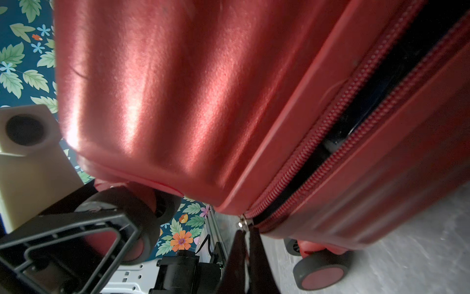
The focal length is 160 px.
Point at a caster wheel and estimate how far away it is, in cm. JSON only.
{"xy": [323, 267], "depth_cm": 16.0}
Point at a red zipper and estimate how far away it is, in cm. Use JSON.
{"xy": [392, 100], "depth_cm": 5.6}
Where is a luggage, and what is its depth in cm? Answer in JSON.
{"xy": [289, 112], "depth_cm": 6.4}
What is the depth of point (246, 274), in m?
0.067
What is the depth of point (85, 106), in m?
0.068
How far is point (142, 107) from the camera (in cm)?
6.7
